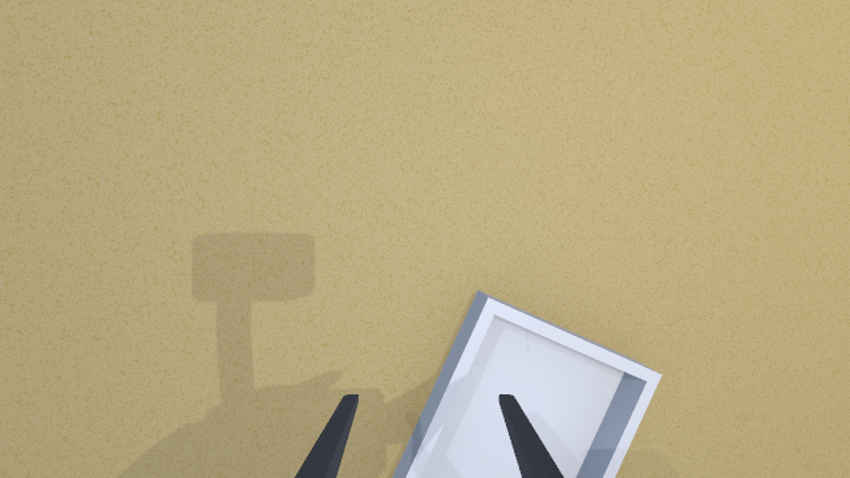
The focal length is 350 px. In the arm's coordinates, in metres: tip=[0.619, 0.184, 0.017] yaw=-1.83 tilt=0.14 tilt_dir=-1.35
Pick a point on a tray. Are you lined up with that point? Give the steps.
Tray: at (546, 385)
Going straight down, the gripper lands at: (417, 354)
Gap right in the picture ≈ 0.082 m
Gap up in the picture ≈ -0.023 m
Picture right, in the arm's axes = (cos(yaw), sin(yaw)) = (cos(-1.83), sin(-1.83)) = (-0.256, -0.967)
Picture up, in the arm's axes = (-sin(yaw), cos(yaw)) = (0.967, -0.256)
Move = gap right × picture right + gap up × picture up = 0.082 × (-0.256, -0.967) + (-0.023) × (0.967, -0.256) = (-0.043, -0.073) m
Target = tip + move = (0.619, 0.184) + (-0.043, -0.073) = (0.576, 0.111) m
Length of the move = √((-0.043)² + (-0.073)²) = 0.085 m
Lined up (within 0.02 m)? 0.085 ≥ 0.02, so no
